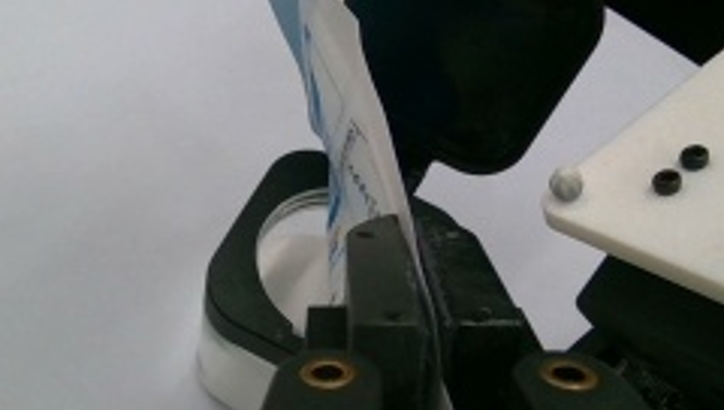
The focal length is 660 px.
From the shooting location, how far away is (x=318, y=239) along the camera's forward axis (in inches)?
8.49

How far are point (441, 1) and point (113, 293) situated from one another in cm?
17.2

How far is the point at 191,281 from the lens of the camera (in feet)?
0.911

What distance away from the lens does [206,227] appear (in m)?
0.295

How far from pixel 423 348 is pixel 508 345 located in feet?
0.036

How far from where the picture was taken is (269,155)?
1.072 feet

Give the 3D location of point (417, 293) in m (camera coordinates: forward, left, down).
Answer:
(0.095, -0.008, 0.013)

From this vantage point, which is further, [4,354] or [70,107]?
[70,107]

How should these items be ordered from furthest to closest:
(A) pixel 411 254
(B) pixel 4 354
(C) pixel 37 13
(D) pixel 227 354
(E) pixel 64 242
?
(C) pixel 37 13 > (E) pixel 64 242 > (B) pixel 4 354 > (D) pixel 227 354 > (A) pixel 411 254

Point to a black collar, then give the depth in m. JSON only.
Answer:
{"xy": [248, 263], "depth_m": 0.197}

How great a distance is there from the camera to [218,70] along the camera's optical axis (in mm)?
350

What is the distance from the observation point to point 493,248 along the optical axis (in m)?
0.330

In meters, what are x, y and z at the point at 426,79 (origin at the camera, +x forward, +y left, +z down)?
(0.213, -0.020, -0.039)

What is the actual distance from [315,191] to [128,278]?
10.4cm

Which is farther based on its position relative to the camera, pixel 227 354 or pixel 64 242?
pixel 64 242

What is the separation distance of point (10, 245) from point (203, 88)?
124 mm

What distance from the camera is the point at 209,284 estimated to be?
0.191m

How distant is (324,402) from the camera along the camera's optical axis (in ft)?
0.227
